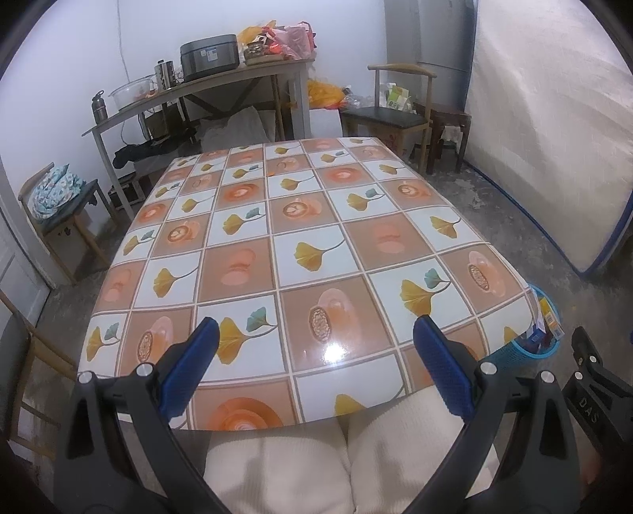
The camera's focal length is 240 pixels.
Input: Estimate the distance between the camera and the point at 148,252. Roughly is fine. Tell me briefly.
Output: About 13 inches from the camera.
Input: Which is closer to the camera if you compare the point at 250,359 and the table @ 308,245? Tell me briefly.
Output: The point at 250,359 is the nearer one.
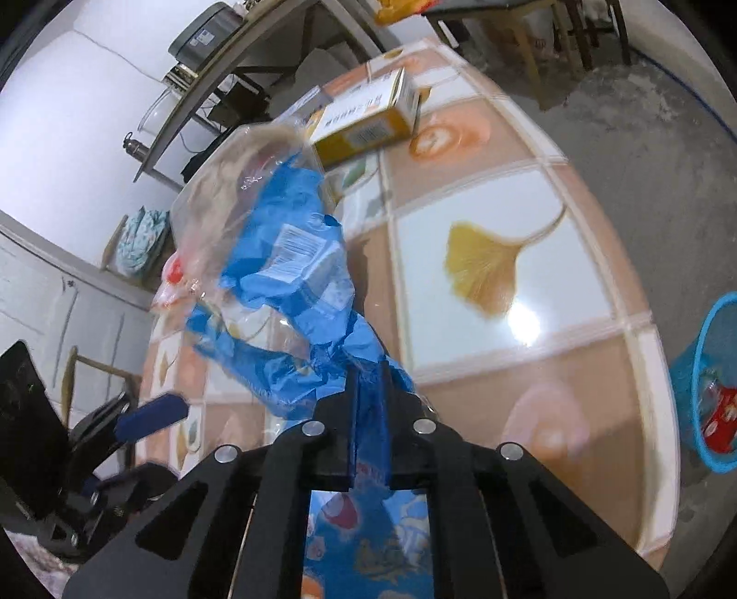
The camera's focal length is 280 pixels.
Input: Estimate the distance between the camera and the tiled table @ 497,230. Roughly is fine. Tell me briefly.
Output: About 5 inches from the camera.
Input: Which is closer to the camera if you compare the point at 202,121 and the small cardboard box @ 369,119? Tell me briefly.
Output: The small cardboard box @ 369,119 is the nearer one.
